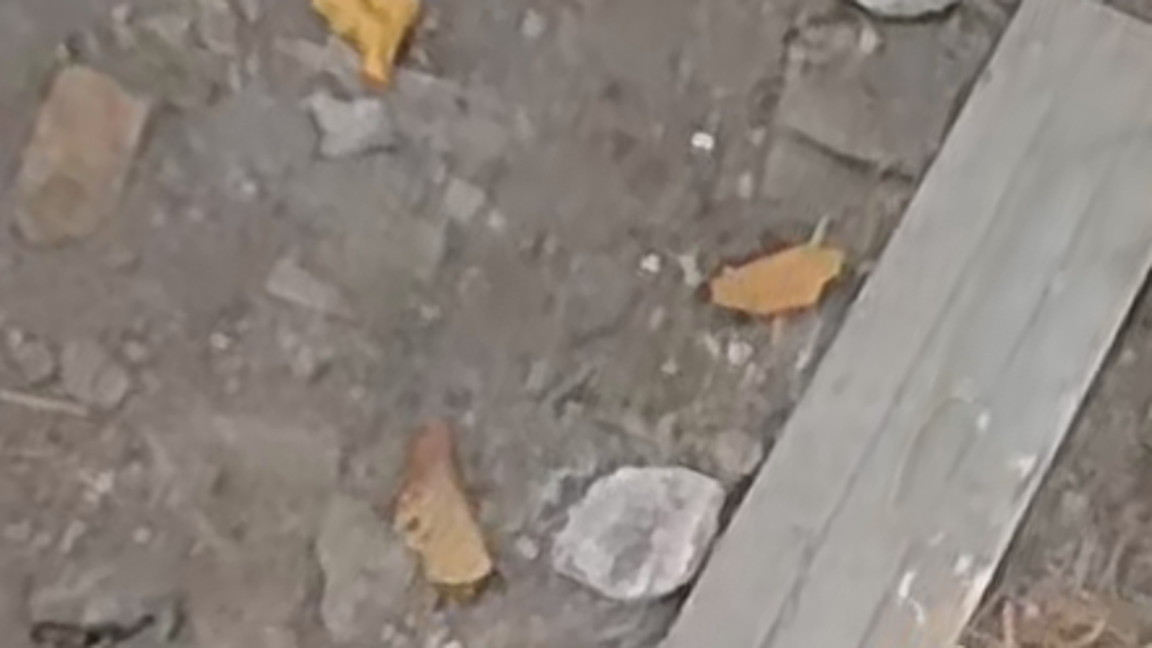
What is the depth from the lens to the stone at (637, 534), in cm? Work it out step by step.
Edges: (553, 534), (715, 534)
Actual span parallel to the image plane ≈ 6.9 cm
Span in the image = 715 - 553 = 162 px
Focal length ≈ 1940 px
Depth = focal length · actual span / span in the image = 1940 · 6.9 / 162 = 82.6 cm
